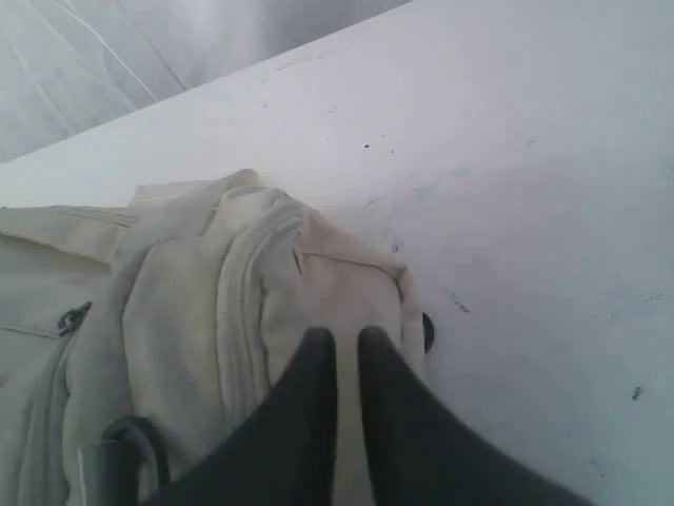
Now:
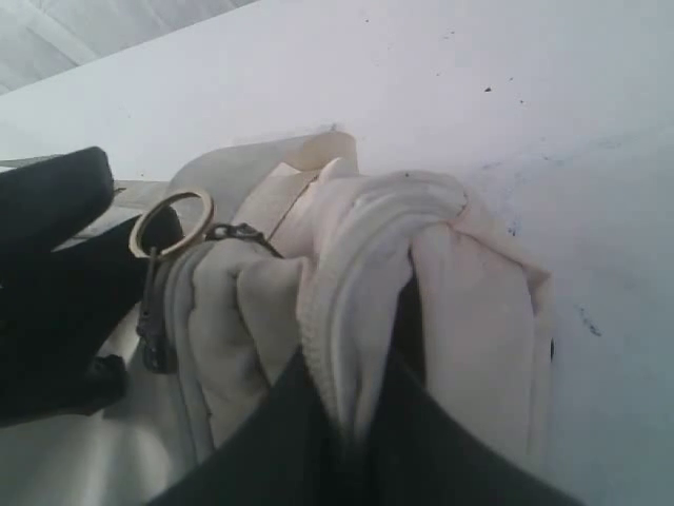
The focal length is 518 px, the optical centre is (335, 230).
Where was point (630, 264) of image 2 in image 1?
[484, 254]
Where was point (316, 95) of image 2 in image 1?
[225, 165]
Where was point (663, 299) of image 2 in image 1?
[511, 276]
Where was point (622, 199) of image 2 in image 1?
[473, 209]
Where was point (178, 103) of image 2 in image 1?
[95, 187]
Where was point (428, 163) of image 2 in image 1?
[324, 205]
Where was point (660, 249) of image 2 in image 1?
[504, 240]
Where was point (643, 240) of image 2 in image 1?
[492, 236]
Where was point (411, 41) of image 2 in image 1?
[303, 116]
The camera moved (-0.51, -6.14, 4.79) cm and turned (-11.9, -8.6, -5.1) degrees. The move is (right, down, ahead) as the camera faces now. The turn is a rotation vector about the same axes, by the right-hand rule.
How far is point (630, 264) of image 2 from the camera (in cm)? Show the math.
Match in image 1: (484, 254)
Lens distortion: small
Without the rotation = (484, 254) rotated by (11.9, 8.6, 5.1) degrees = (577, 162)
Disparity in y = 162 − 264 = -102 px
Pixels from centre = 162 − 230 = -68 px
Depth = (focal length × move down − pixels from centre × move ahead) / disparity = (518 × (-6.14) − (-68) × 4.79) / (-102) = (-3180.52 − (-325.72)) / (-102) = -2854.8 / (-102) = 28.0 cm
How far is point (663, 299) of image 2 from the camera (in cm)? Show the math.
Match in image 1: (511, 276)
Lens distortion: small
Without the rotation = (511, 276) rotated by (11.9, 8.6, 5.1) degrees = (603, 188)
Disparity in y = 188 − 299 = -111 px
Pixels from centre = 188 − 230 = -42 px
Depth = (focal length × move down − pixels from centre × move ahead) / disparity = (518 × (-6.14) − (-42) × 4.79) / (-111) = (-3180.52 − (-201.18)) / (-111) = -2979.34 / (-111) = 26.8 cm
